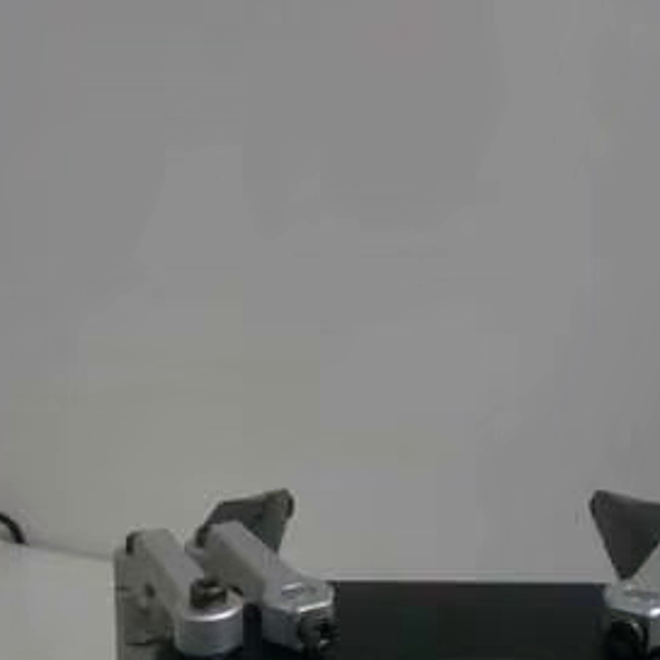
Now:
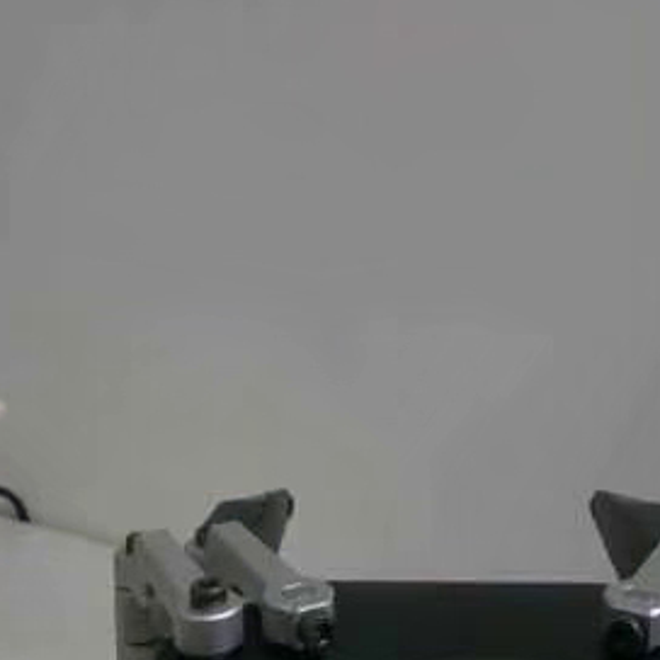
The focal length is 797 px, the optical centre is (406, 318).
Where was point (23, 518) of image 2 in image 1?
[18, 539]
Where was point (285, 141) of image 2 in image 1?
[254, 155]
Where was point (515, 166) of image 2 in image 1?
[481, 168]
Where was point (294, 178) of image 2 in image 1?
[266, 191]
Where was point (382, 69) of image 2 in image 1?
[345, 79]
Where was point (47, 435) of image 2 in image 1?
[37, 457]
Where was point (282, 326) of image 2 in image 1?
[263, 337]
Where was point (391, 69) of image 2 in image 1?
[355, 78]
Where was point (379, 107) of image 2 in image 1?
[345, 117]
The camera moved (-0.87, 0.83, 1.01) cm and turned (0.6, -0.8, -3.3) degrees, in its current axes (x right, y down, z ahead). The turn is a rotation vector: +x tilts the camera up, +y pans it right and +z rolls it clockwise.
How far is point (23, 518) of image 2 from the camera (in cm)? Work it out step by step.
Match in image 1: (18, 539)
Lens distortion: small
With the camera's turn undone = (18, 539) rotated by (-0.6, 0.8, 3.3) degrees = (18, 524)
Shift in y = 524 − 518 = 6 px, too small to triangulate
Estimated depth ≈ 62.3 cm
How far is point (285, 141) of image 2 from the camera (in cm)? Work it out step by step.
Match in image 1: (254, 155)
Lens distortion: small
With the camera's turn undone = (254, 155) rotated by (-0.6, 0.8, 3.3) degrees = (275, 156)
Shift in y = 156 − 141 = 15 px
Pixels from centre = 156 − 318 = -162 px
Depth = (focal length × move down − pixels from centre × move ahead) ÷ shift = (797 × 0.83 − (-162) × 1.01) ÷ 15 = (661.51 − (-163.62)) ÷ 15 = 825.13 ÷ 15 = 55.0 cm
